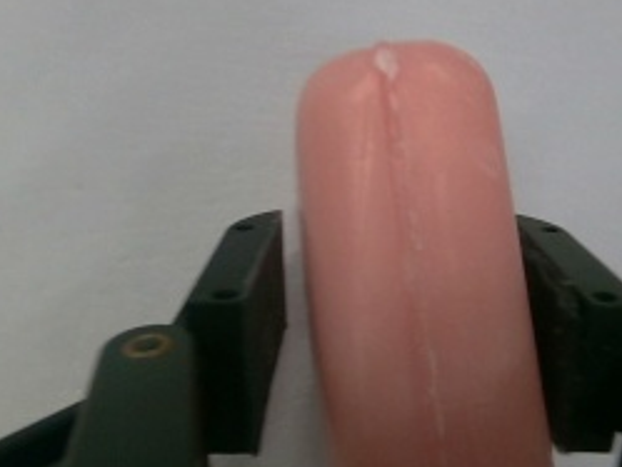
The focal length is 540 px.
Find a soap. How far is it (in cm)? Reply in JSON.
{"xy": [425, 353], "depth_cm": 6.4}
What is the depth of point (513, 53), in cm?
13.5
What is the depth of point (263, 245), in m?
0.091
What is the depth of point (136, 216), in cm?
12.2
